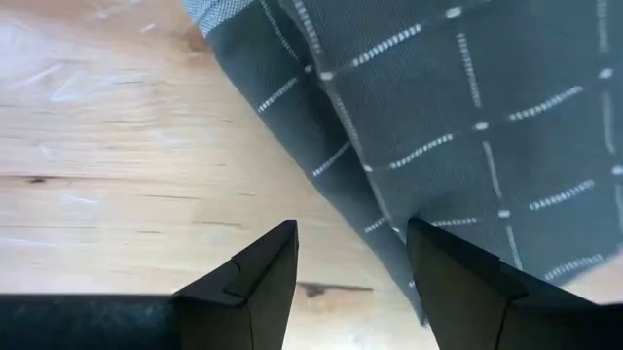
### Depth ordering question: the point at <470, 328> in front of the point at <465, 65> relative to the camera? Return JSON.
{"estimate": true}

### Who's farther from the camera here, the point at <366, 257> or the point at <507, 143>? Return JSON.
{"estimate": "point at <366, 257>"}

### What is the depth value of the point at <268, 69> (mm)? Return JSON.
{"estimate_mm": 111}

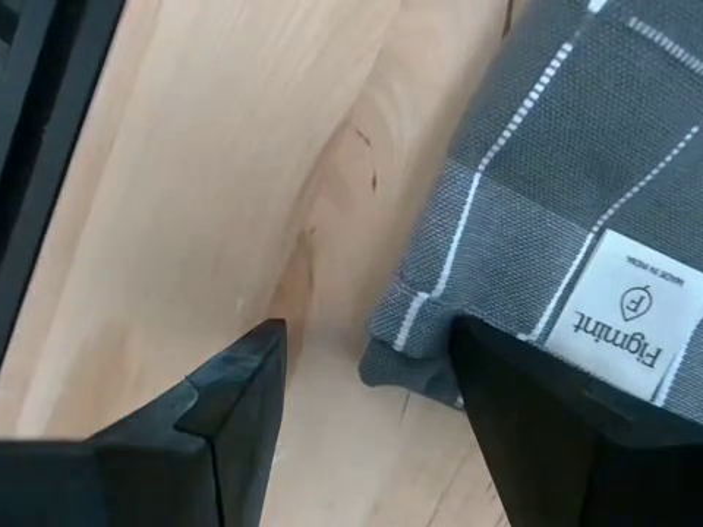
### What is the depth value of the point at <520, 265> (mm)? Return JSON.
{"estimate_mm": 102}

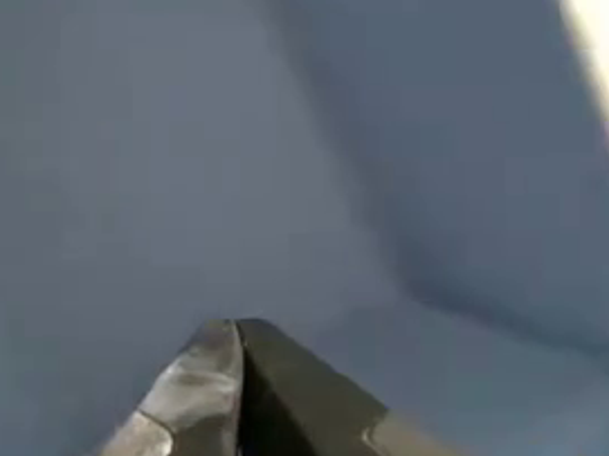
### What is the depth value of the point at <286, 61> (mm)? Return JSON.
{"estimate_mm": 266}

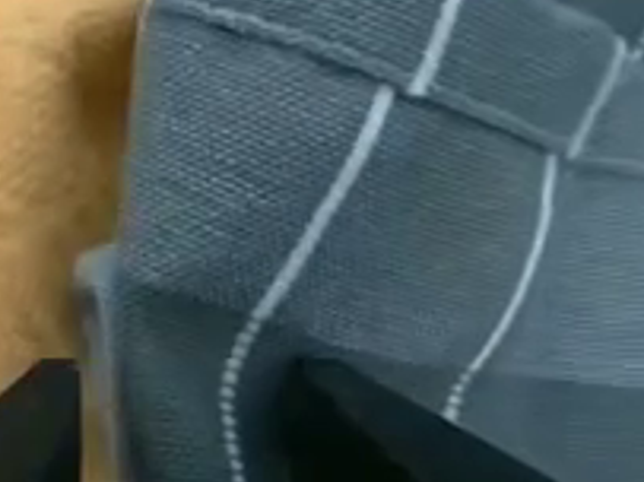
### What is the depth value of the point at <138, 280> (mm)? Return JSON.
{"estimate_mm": 109}

